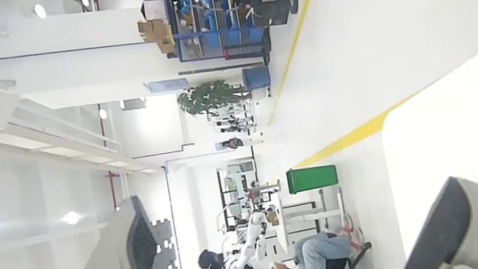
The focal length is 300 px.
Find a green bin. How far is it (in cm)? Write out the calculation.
Pixel: (317, 176)
Edge pixels: (287, 182), (336, 175)
Apparent span = √((336 − 287)² + (182 − 175)²) = 49 px
Real span ≈ 48.8 cm
Depth = focal length × real span ÷ apparent span = 300 × 48.8 ÷ 49 = 298.8 cm
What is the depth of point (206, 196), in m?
7.11
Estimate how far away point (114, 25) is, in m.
4.56
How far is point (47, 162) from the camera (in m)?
5.54
